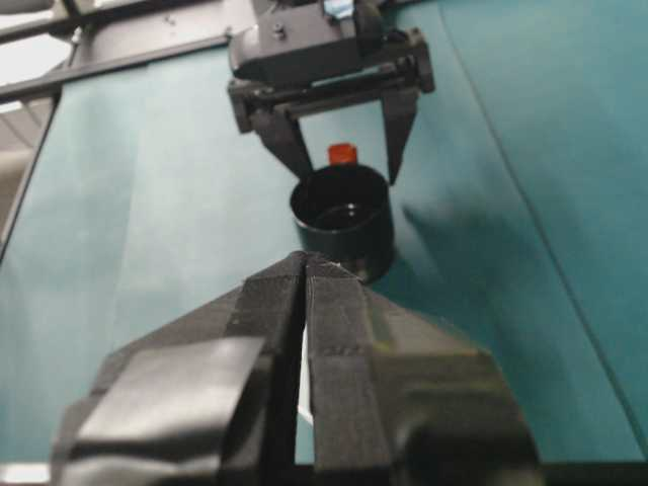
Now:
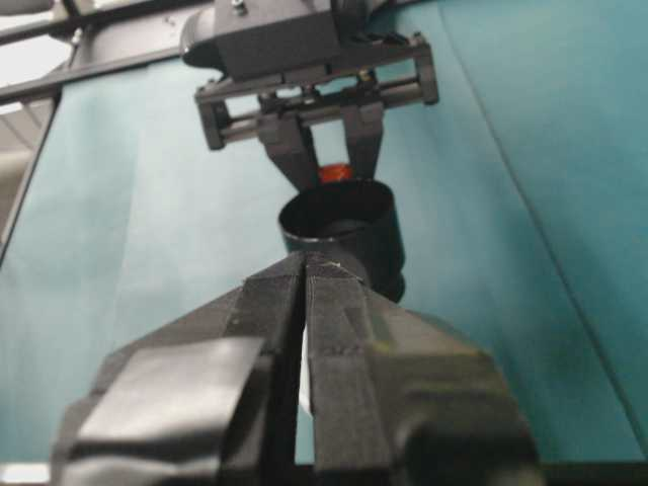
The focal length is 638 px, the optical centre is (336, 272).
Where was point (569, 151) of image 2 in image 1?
[569, 150]
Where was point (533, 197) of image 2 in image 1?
[532, 197]
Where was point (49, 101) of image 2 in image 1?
[48, 100]
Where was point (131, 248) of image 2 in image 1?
[130, 248]
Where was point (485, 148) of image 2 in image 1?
[484, 147]
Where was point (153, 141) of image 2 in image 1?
[152, 140]
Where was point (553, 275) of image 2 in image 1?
[552, 275]
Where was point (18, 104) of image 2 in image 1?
[18, 103]
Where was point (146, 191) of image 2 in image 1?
[145, 191]
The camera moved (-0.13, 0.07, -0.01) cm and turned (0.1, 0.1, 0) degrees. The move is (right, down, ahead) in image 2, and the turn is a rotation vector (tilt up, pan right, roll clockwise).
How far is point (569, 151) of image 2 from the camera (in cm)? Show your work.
In image 1: (569, 150)
Lens distortion: small
Without the rotation = (569, 150) rotated by (-0.1, -0.1, 0) degrees = (568, 151)
Disparity in x = 568 − 569 = -1 px, too small to triangulate
Depth by eye ≈ 53.2 cm
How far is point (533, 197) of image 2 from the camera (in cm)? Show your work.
In image 1: (532, 197)
Lens distortion: small
Without the rotation = (532, 197) rotated by (-0.1, -0.1, 0) degrees = (531, 198)
Disparity in x = 531 − 533 = -2 px, too small to triangulate
Depth by eye ≈ 50.2 cm
